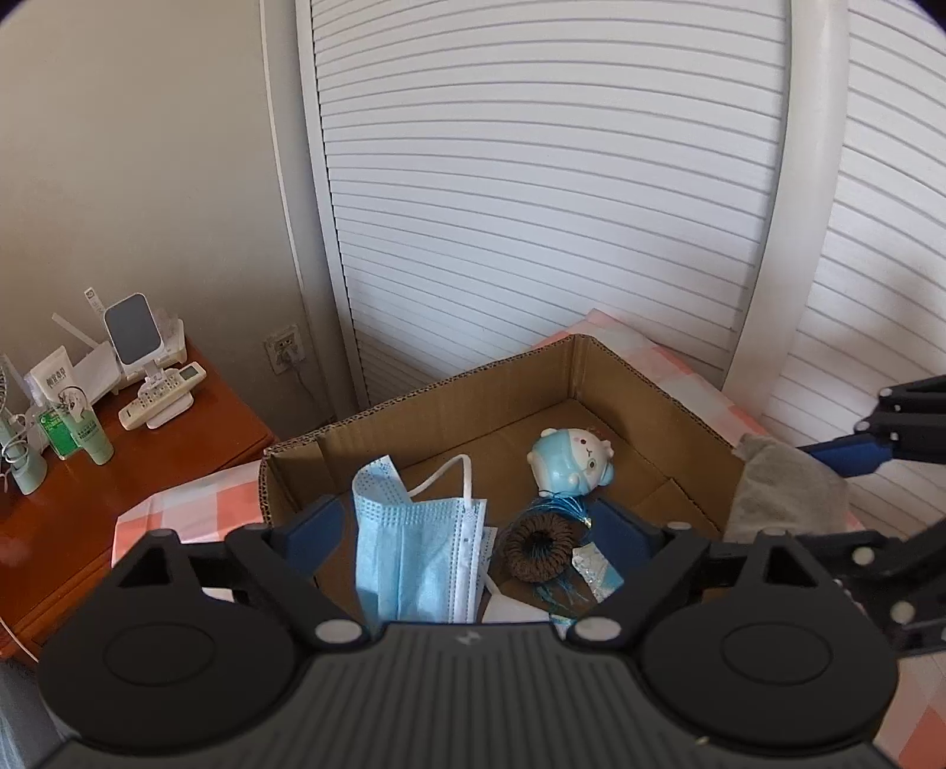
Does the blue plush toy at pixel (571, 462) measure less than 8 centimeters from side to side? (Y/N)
Y
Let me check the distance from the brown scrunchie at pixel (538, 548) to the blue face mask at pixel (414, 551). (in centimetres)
7.7
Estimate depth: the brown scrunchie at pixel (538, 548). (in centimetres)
24.4
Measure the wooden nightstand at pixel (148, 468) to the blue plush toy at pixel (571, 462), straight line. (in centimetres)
45.6
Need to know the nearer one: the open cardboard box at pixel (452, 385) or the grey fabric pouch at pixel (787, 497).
grey fabric pouch
